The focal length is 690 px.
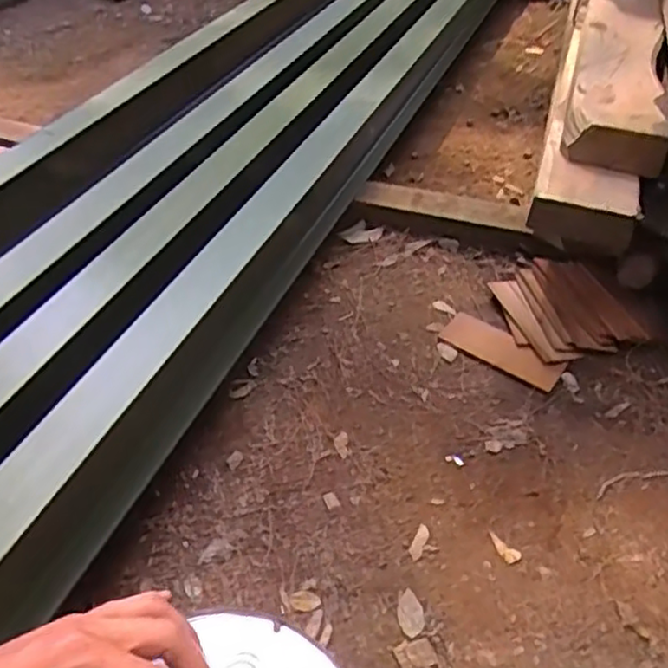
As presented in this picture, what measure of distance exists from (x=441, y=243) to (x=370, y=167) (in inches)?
11.44

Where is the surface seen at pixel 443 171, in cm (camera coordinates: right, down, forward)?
(26.7, -40.1, 170.3)

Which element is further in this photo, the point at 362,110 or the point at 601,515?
the point at 362,110

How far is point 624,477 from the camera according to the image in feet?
3.286

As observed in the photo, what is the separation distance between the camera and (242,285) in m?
1.162

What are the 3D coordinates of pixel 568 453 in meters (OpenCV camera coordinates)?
(0.341, 0.173, 1.030)

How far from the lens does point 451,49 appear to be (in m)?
2.207

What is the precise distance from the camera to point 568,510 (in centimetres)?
96.0

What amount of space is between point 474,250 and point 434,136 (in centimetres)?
60.6

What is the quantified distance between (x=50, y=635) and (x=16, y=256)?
0.789 metres

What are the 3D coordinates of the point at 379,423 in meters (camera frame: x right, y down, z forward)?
(0.070, 0.137, 1.078)

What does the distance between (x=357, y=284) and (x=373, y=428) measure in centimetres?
35.0

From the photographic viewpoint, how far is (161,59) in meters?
1.727

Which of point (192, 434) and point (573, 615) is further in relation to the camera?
point (192, 434)

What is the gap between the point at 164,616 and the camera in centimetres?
40.4

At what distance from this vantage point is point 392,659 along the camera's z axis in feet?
2.677

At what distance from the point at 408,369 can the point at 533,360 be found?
0.209 metres

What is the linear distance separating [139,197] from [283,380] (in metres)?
0.418

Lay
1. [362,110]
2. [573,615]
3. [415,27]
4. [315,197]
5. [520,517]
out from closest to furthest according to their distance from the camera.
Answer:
[573,615] < [520,517] < [315,197] < [362,110] < [415,27]

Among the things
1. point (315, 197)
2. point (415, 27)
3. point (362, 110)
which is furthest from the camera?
point (415, 27)

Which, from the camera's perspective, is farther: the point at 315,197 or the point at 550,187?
the point at 315,197

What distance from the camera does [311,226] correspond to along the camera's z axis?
134.5 centimetres

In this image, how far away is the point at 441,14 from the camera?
6.860 feet
